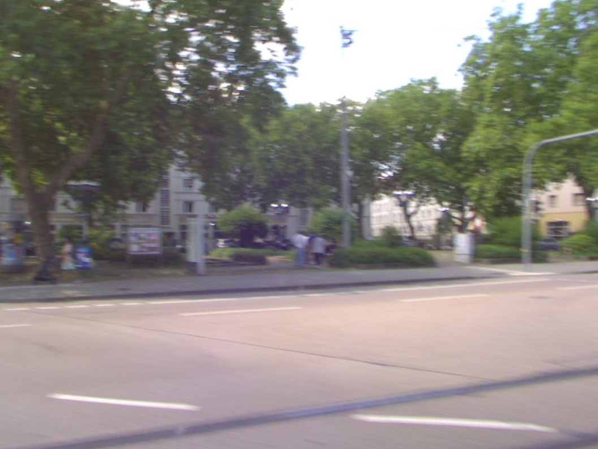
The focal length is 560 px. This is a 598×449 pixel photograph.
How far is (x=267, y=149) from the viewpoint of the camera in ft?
169

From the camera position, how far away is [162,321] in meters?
10.3

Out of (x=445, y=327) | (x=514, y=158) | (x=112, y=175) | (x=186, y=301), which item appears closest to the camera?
(x=445, y=327)

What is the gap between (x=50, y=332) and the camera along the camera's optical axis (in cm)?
887

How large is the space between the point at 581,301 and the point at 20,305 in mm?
13786

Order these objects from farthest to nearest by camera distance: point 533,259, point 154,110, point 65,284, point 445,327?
point 533,259 → point 154,110 → point 65,284 → point 445,327

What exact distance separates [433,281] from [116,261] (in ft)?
57.5

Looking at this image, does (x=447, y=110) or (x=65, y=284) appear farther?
(x=447, y=110)

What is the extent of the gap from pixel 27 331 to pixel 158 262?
18119 millimetres

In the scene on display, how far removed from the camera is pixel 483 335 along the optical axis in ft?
28.4

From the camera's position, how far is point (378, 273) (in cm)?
2345

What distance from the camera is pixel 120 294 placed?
1618 cm

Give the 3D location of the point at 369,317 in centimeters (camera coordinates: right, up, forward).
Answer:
(136, -174, 1095)

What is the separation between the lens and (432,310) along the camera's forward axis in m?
12.2

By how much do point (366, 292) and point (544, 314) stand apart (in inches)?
253

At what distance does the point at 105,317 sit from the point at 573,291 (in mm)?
13067

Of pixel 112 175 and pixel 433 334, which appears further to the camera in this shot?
pixel 112 175

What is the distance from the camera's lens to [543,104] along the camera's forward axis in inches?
2008

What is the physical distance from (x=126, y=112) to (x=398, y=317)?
21.8 metres

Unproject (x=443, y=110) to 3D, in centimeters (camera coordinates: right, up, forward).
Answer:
(1447, 1101, 5720)

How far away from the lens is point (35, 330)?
29.8 feet

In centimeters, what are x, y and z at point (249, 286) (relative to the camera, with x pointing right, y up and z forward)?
(-163, -196, 1822)

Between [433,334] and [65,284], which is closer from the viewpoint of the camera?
[433,334]
